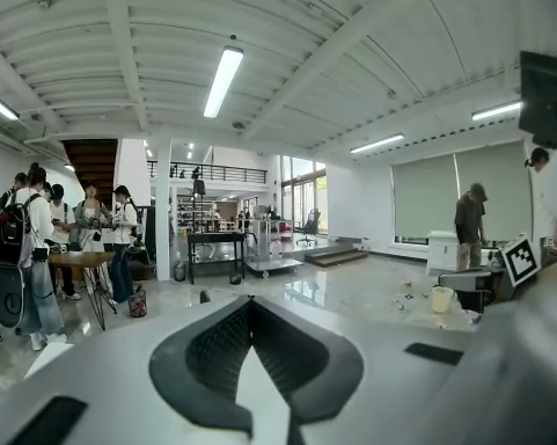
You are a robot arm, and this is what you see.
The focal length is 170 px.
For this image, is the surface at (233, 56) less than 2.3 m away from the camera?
yep

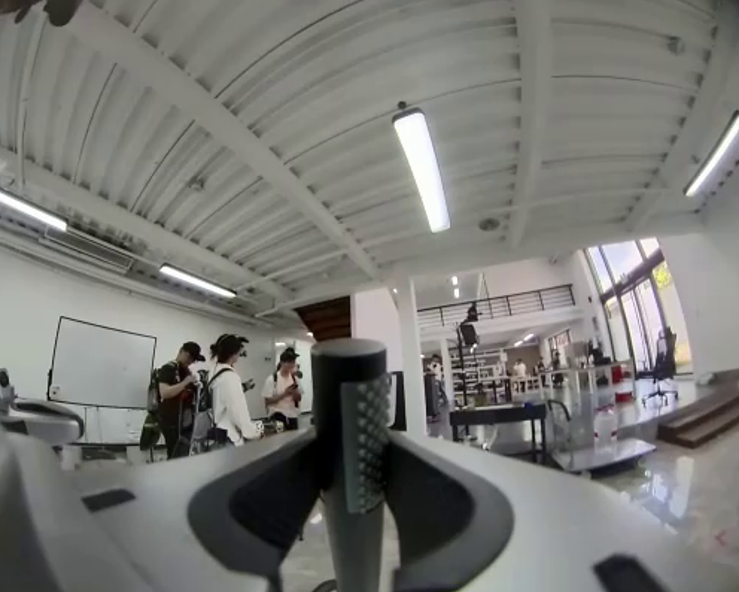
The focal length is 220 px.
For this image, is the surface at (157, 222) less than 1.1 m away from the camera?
nope

